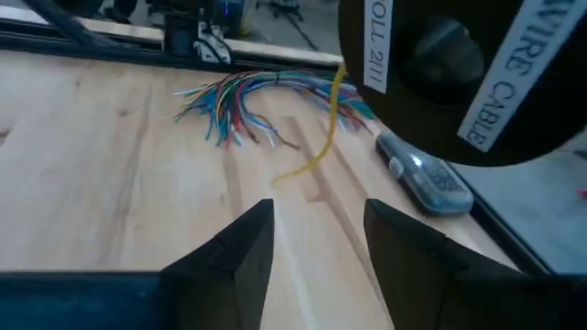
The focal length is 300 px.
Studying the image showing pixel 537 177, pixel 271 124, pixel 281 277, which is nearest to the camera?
pixel 281 277

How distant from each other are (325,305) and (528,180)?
264.6 centimetres

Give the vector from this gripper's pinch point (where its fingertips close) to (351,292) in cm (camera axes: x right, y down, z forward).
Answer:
(4.3, 9.8, 16.1)

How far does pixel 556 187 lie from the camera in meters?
2.245

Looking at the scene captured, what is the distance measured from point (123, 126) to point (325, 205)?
10.51 inches

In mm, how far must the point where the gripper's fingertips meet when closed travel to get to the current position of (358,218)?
247

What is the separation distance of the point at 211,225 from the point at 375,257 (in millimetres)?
223

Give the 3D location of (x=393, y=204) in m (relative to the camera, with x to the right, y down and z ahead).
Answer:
(0.129, 0.050, 0.377)

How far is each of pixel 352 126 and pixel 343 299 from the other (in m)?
0.310

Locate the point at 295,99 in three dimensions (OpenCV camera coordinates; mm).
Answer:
(6, -119, 534)

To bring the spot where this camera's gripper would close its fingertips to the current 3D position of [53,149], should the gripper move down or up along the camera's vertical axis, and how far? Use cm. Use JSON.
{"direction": "up", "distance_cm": 3.5}

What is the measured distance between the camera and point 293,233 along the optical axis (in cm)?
30.6

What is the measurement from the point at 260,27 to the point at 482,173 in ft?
8.526

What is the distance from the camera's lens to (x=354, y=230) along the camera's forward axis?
12.94 inches

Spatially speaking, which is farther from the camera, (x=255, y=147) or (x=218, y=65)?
(x=218, y=65)

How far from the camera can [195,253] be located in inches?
2.58

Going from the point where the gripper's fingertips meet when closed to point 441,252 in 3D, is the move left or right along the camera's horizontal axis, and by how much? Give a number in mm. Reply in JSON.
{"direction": "right", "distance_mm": 23}

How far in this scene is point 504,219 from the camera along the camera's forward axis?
14.79 inches

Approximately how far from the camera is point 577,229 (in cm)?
188.4

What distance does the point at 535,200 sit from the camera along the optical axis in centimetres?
202.8

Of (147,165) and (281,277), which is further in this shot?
(147,165)

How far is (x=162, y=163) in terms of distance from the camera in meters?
0.336

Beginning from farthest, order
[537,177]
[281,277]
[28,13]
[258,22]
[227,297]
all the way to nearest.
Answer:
[258,22] → [537,177] → [28,13] → [281,277] → [227,297]

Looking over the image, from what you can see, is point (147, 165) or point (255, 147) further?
point (255, 147)

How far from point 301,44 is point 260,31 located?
456 millimetres

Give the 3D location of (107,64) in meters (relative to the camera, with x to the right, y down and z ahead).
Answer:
(-0.296, -0.162, 0.472)

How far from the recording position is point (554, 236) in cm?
176.8
